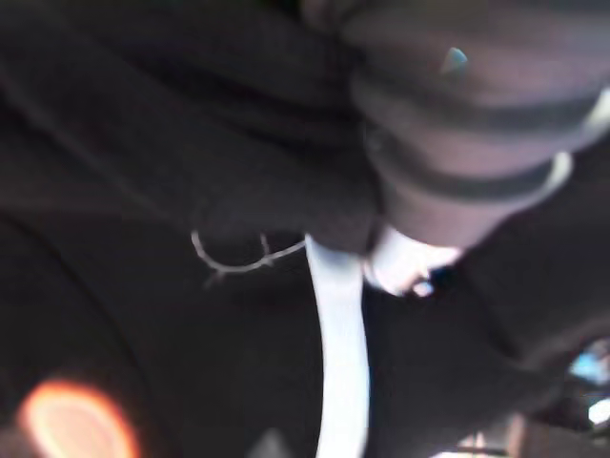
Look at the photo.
| the point at (145, 353) observed depth | 13.6 centimeters |
| camera-to-point at (410, 22) distance | 5.9 centimeters |
| the point at (31, 331) depth (from camera) | 12.4 centimeters |
| more distant: the point at (423, 179) or the point at (149, 410) | the point at (149, 410) |
